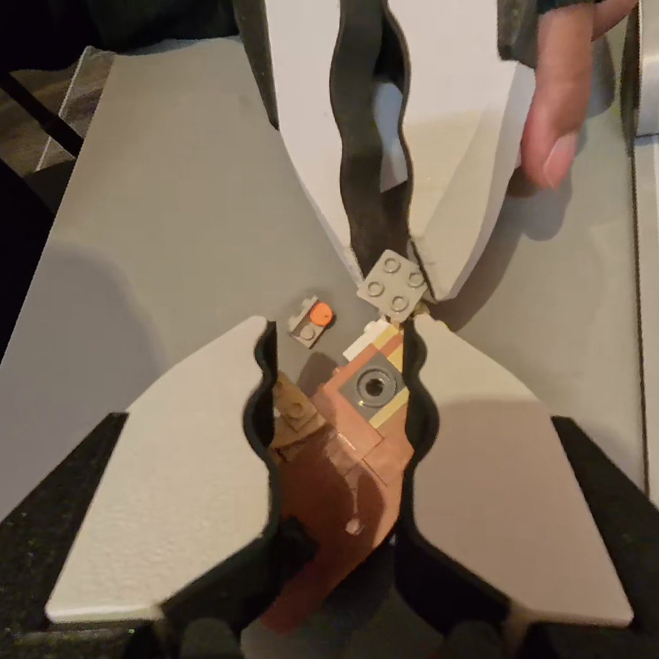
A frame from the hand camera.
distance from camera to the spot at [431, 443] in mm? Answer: roughly 87 millimetres
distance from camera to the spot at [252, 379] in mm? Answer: roughly 102 millimetres
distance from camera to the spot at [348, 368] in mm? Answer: roughly 146 millimetres
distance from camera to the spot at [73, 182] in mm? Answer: roughly 302 millimetres
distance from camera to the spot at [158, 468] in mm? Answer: roughly 81 millimetres
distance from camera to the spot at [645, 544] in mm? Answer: roughly 68 millimetres
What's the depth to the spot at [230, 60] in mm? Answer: roughly 292 millimetres
